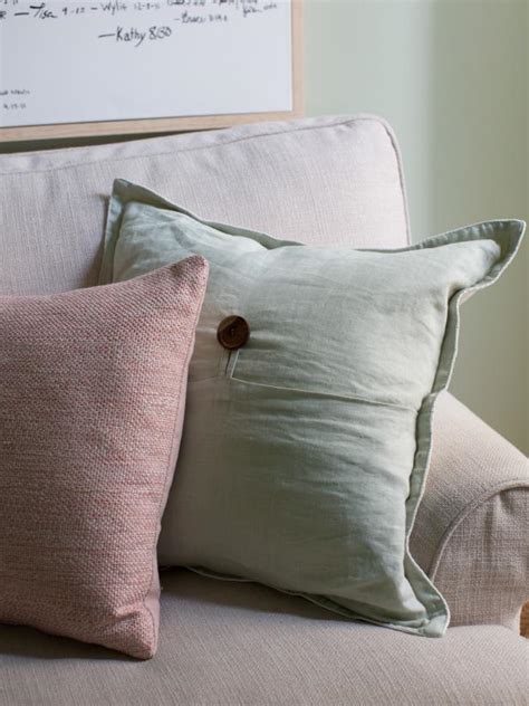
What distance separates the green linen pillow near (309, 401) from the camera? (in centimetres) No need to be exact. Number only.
178
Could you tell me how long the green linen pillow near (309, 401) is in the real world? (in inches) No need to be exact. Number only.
18
